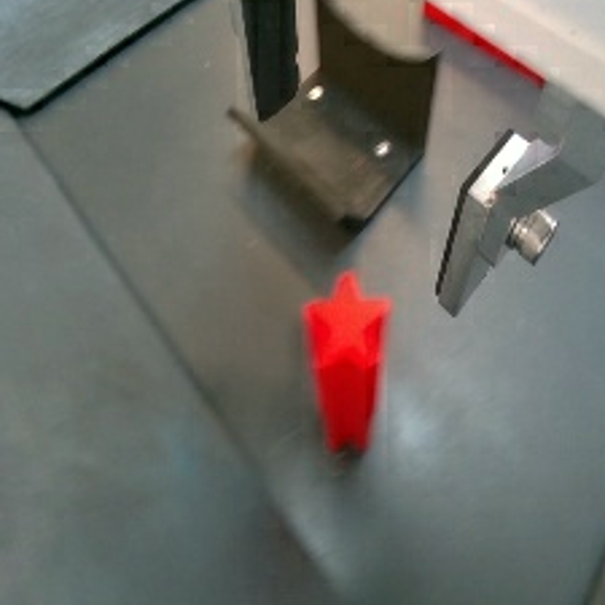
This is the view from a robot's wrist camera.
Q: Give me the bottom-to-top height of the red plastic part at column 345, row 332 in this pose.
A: 4 inches
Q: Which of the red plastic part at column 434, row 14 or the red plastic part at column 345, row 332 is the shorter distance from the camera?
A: the red plastic part at column 345, row 332
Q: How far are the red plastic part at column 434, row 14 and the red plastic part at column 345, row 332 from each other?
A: 13 inches
